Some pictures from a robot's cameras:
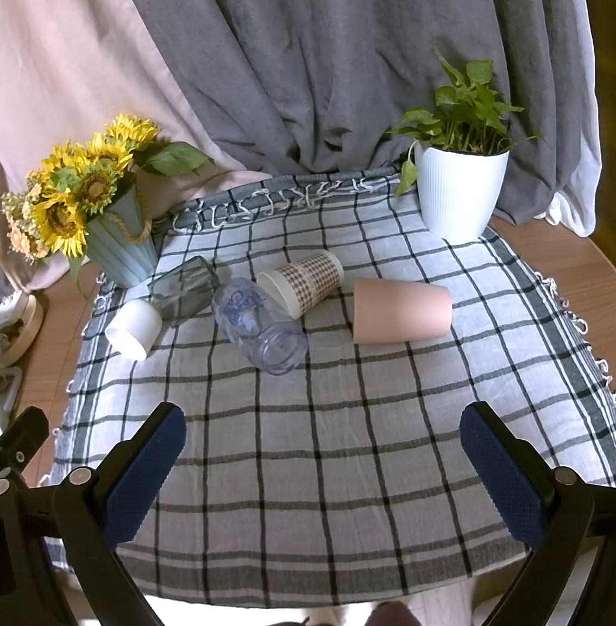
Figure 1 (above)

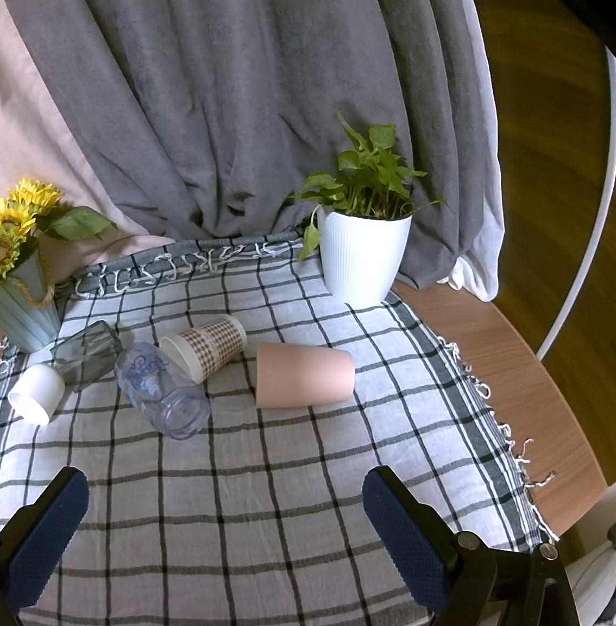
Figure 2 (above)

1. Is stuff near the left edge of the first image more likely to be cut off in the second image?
yes
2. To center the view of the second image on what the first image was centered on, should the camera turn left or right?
left
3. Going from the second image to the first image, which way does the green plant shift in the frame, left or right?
right
